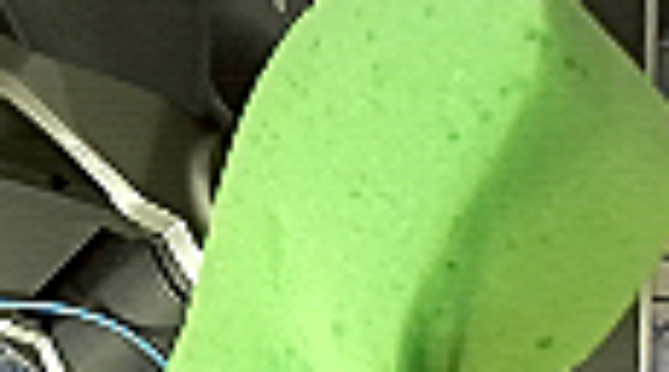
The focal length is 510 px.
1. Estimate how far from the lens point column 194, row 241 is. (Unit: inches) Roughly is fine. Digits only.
9
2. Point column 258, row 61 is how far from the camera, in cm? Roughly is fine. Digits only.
28
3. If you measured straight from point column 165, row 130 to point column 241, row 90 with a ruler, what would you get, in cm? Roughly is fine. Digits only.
5
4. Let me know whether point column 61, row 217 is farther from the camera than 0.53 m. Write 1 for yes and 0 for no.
0
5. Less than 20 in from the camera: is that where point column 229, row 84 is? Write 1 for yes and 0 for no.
1
